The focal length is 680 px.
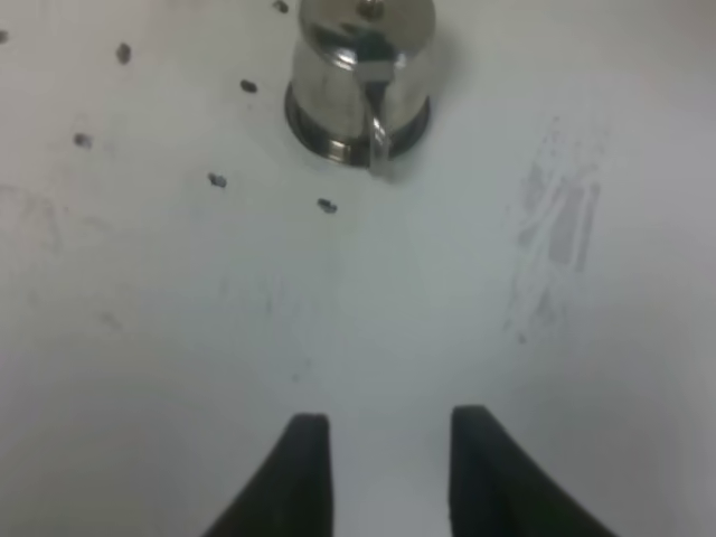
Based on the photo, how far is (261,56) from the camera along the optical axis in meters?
0.455

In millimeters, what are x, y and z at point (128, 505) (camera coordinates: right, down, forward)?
(-118, 119, 348)

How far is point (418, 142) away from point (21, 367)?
267 mm

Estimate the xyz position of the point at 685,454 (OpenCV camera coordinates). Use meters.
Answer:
(0.178, 0.101, 0.377)

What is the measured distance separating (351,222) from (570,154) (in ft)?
0.494

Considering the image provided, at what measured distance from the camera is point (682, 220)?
0.431m

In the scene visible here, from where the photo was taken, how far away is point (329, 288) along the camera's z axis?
399 mm

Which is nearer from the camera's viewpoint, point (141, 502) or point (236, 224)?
point (141, 502)

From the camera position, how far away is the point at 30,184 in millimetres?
411

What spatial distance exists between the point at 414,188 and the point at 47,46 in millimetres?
256

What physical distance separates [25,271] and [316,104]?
7.48 inches

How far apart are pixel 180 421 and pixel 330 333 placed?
0.306 feet

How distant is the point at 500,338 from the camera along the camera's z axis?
395mm

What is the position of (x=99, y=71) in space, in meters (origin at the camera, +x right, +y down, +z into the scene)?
(-0.168, -0.129, 0.443)

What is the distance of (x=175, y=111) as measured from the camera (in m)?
0.435

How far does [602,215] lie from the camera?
1.408 ft

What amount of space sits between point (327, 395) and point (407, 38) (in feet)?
0.633

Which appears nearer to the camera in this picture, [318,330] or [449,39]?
[318,330]

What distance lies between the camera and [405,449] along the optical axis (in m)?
0.368

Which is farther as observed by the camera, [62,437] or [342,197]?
[342,197]

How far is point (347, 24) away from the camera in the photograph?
34.2cm
